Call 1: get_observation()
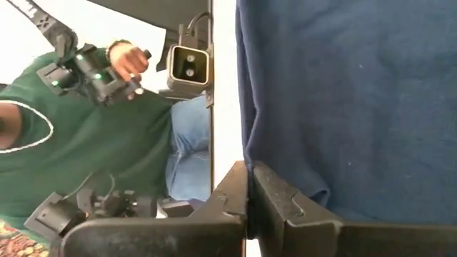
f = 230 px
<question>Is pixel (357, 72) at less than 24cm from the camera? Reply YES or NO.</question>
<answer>YES.</answer>
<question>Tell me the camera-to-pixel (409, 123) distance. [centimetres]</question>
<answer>10.7</answer>
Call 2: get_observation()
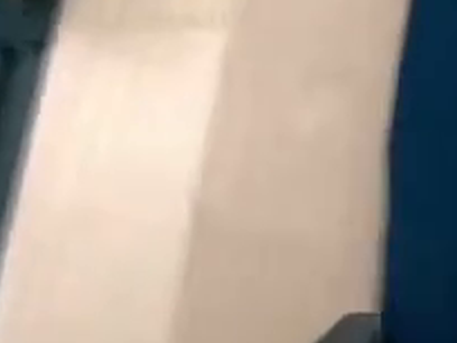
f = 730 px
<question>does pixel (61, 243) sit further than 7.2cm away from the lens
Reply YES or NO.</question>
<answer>YES.</answer>
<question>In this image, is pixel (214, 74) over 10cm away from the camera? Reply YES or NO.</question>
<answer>YES.</answer>
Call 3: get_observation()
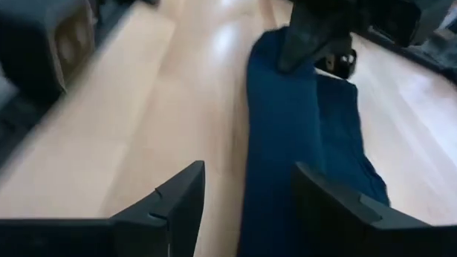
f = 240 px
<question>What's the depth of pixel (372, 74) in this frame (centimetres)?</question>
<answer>40.1</answer>
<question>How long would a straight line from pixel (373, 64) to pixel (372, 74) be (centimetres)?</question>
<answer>4.8</answer>
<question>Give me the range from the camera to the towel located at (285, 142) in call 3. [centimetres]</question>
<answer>16.7</answer>
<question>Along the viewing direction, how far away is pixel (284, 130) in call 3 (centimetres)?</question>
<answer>17.4</answer>
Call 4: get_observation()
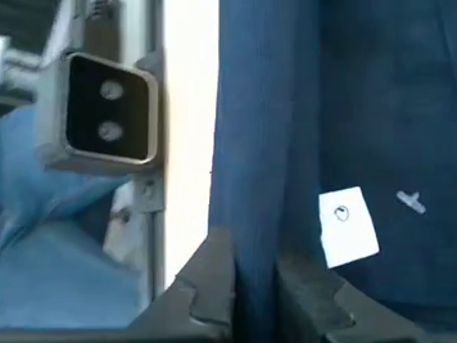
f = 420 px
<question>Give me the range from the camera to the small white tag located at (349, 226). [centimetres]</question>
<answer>11.8</answer>
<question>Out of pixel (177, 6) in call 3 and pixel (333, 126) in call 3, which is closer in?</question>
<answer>pixel (333, 126) in call 3</answer>
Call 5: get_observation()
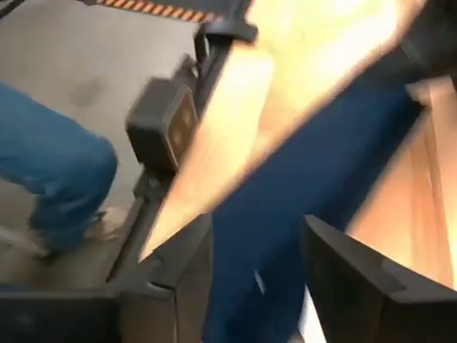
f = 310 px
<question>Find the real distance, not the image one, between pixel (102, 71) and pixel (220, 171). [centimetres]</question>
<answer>116.6</answer>
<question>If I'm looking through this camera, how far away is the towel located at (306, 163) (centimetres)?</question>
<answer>22.1</answer>
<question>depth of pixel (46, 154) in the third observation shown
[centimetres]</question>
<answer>12.4</answer>
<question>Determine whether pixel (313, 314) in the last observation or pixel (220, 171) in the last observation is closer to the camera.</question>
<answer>pixel (313, 314) in the last observation</answer>
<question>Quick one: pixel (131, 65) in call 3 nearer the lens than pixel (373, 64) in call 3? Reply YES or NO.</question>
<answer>YES.</answer>
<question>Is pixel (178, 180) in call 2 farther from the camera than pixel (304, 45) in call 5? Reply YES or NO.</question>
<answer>NO.</answer>
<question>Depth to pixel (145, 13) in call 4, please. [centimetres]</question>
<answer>20.2</answer>
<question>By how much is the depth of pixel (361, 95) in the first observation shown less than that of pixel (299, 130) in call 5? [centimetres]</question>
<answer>11.5</answer>
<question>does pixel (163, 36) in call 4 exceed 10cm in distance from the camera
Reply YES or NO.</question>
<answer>YES.</answer>
